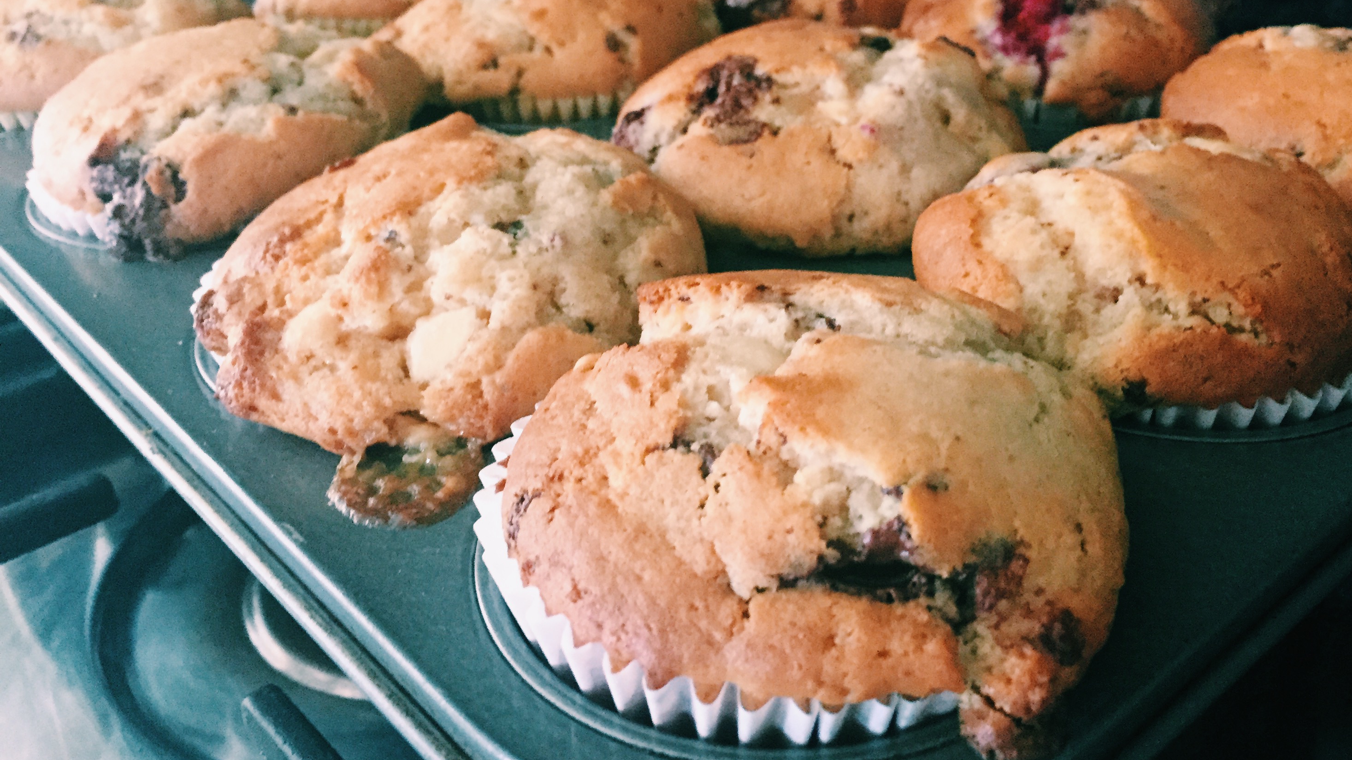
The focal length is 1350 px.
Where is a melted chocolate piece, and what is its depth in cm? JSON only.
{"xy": [408, 482], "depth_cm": 19.9}
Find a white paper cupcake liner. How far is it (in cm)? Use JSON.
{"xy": [679, 689], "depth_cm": 15.7}
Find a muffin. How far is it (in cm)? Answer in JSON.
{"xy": [828, 502], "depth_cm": 16.1}
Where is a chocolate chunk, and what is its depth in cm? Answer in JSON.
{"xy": [137, 201], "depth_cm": 25.4}
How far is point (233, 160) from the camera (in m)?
0.26
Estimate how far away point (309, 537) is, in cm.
19.1
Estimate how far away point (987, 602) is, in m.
0.16
